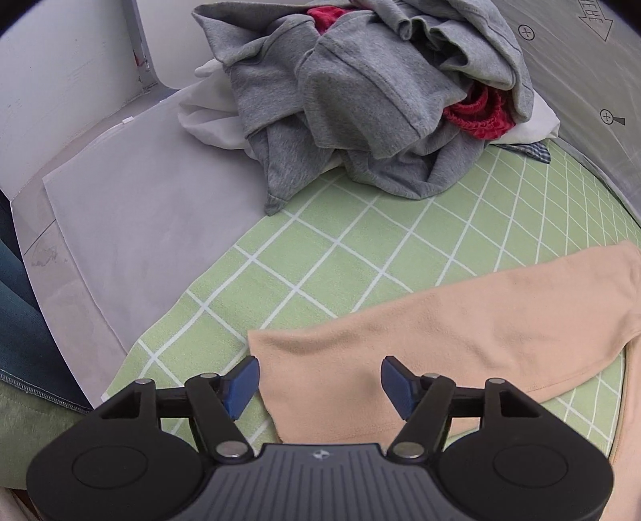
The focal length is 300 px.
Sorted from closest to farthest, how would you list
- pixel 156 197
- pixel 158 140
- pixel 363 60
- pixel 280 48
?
pixel 363 60
pixel 280 48
pixel 156 197
pixel 158 140

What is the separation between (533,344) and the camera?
18.4 centimetres

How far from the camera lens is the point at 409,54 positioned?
159 mm

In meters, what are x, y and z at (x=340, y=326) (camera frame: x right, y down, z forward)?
(0.013, 0.021, 0.181)

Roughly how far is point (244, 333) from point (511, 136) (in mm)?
372

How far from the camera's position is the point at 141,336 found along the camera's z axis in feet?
0.546

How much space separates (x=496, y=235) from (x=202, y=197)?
10.02 inches

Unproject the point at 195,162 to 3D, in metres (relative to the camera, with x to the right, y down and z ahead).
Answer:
(-0.115, -0.120, 0.243)

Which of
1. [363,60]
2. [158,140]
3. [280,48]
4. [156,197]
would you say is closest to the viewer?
[363,60]

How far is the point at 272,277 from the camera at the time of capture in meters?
0.195

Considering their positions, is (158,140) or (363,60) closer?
(363,60)

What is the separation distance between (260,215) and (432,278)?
0.135 meters

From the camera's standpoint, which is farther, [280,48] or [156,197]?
[156,197]

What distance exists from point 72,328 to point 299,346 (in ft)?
0.576

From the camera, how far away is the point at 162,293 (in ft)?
0.607

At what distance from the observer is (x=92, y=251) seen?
0.195 metres

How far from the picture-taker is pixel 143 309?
0.178 m

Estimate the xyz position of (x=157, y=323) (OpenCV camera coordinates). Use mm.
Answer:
(-105, 20, 173)

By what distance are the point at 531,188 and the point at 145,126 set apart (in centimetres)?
46.5

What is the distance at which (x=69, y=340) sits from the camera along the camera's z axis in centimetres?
16.5

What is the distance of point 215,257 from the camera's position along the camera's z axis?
201mm

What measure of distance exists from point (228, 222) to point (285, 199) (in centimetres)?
4.6

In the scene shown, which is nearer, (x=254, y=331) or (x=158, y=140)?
(x=254, y=331)
